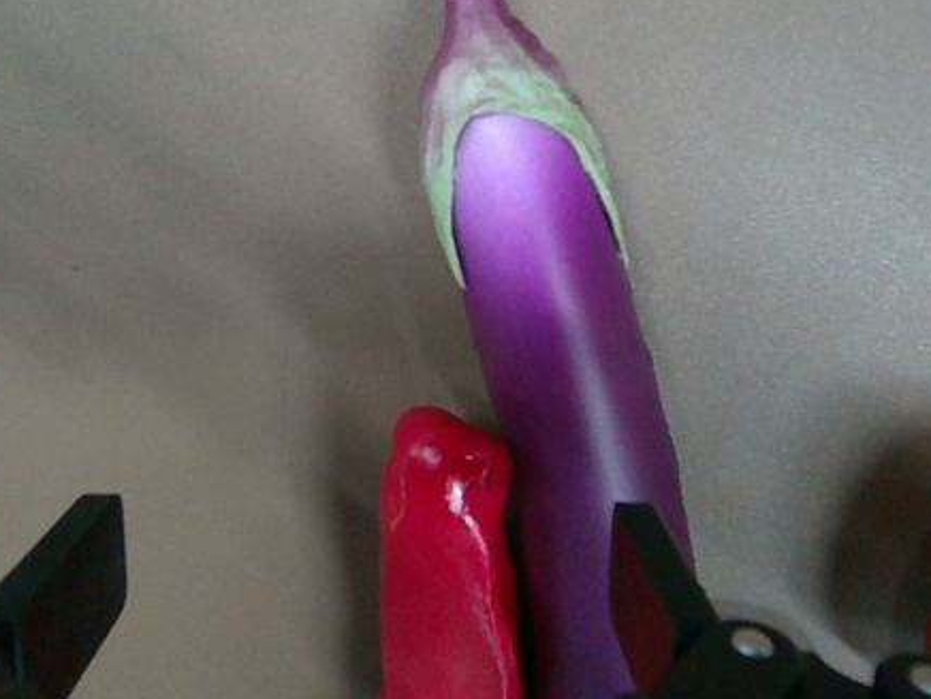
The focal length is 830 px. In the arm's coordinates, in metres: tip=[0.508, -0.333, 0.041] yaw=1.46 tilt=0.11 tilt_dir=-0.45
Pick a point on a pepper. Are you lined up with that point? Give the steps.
Pepper: pixel (449, 599)
Spot straight below the gripper: (373, 526)
Gap right in the image ≈ 0.015 m
Gap up in the image ≈ -0.011 m
Image right, in the arm's axes = (cos(yaw), sin(yaw)) = (cos(1.46), sin(1.46)) = (0.111, 0.994)
Image up, in the arm's axes = (-sin(yaw), cos(yaw)) = (-0.994, 0.111)
Move = gap right × image right + gap up × image up = 0.015 × (0.111, 0.994) + (-0.011) × (-0.994, 0.111) = (0.013, 0.014) m
Target = tip + move = (0.508, -0.333) + (0.013, 0.014) = (0.521, -0.319) m
Length of the move = √(0.013² + 0.014²) = 0.019 m
Lined up (within 0.02 m)? 0.019 < 0.02, so yes
